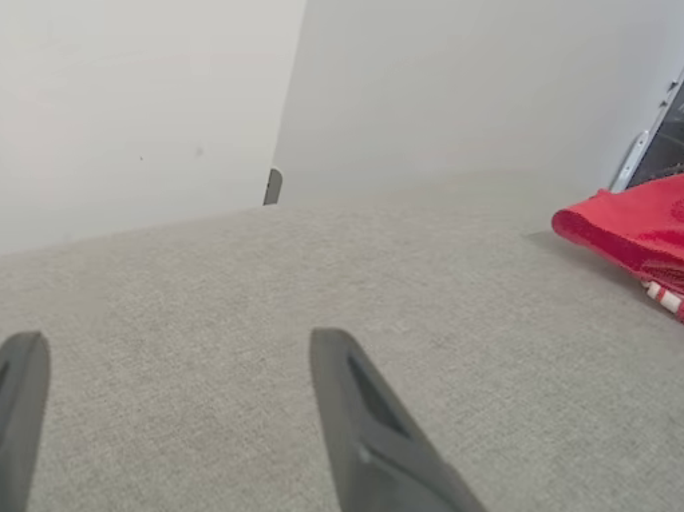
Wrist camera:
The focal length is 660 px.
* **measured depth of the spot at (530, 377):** 12.6in.
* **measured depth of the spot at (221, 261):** 13.5in.
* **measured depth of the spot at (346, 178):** 34.4in.
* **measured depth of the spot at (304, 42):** 27.1in.
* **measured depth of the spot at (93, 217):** 23.7in.
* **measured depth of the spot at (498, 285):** 15.4in.
